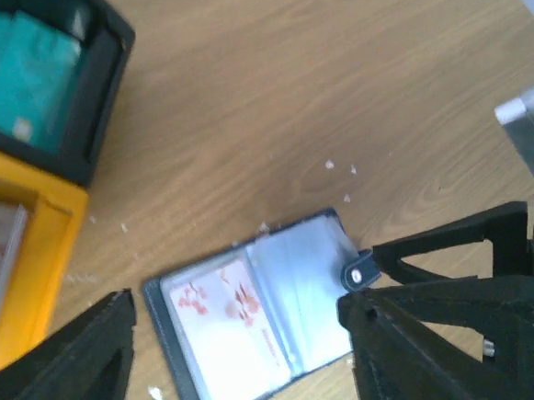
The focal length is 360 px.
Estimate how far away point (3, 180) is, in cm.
18.4
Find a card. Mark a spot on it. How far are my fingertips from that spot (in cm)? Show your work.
Where the fingertips would meet: pixel (241, 312), depth ≈ 9.5 cm
Card: pixel (238, 358), depth ≈ 23.8 cm
Ahead = object depth - fingertip depth = 23.8 - 9.5 = 14.3 cm
Right of the fingertips ≈ -0.1 cm
Down from the fingertips ≈ 8.2 cm
Distance = √(ahead² + right² + down²) = √(14.3² + (-0.1)² + 8.2²) = 16.5 cm
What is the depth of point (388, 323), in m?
0.07
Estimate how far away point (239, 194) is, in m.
0.28
